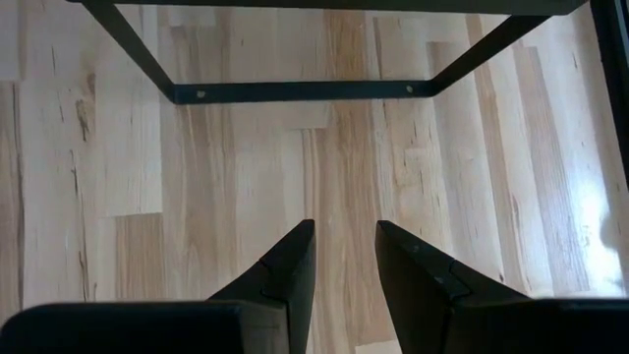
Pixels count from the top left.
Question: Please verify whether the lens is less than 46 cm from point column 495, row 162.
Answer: yes

